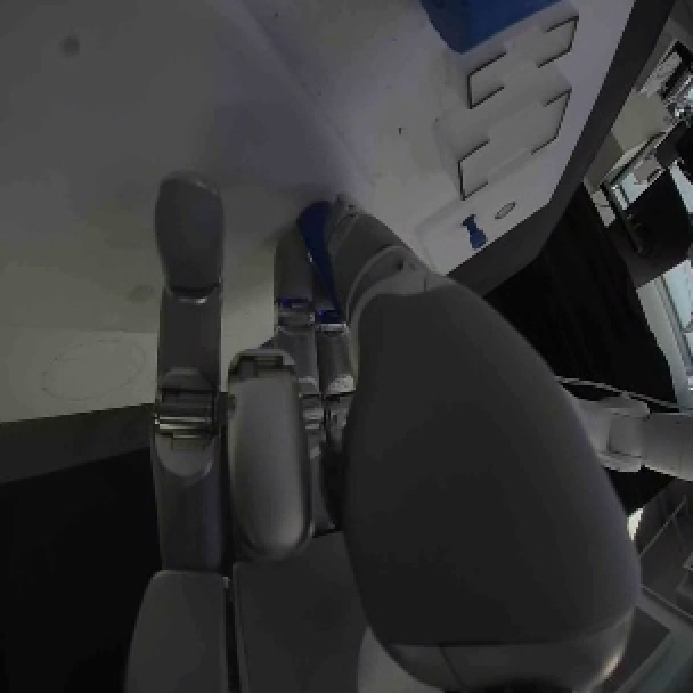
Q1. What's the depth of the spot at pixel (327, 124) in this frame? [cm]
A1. 8.9

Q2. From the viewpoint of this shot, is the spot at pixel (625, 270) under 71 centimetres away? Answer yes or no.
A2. No.

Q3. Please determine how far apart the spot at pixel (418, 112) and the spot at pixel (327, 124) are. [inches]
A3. 2.0

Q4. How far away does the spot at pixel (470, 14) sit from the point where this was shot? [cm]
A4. 4.9

